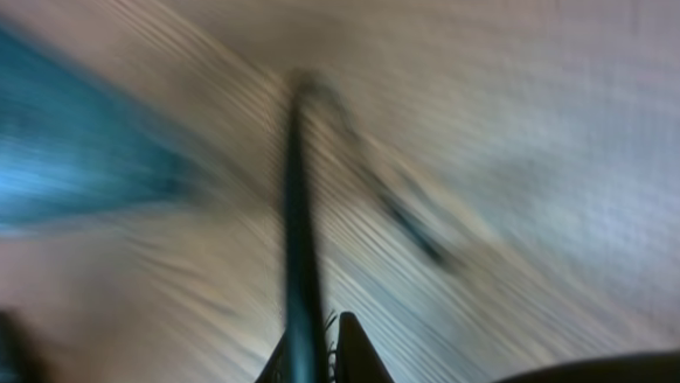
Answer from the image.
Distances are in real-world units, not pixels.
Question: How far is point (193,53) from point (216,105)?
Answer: 2.2in

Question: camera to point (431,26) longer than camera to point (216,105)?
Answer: no

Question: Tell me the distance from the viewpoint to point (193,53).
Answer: 12.3in

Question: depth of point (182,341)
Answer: 11.8in

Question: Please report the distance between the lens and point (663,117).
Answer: 7.3in

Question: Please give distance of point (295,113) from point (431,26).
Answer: 4.2in

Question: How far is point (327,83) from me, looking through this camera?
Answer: 10.2in

